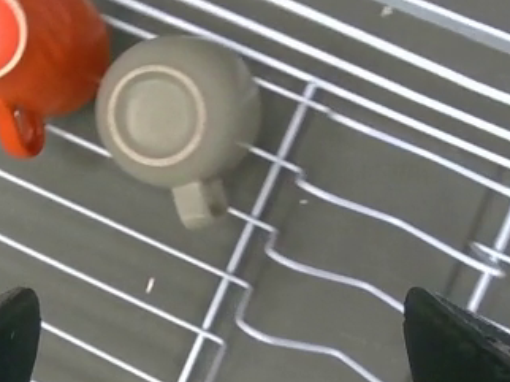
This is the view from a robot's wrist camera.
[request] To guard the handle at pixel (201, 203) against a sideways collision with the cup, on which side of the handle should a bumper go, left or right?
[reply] Left
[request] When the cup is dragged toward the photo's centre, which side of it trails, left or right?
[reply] Left
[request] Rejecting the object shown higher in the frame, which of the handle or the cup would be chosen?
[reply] The handle
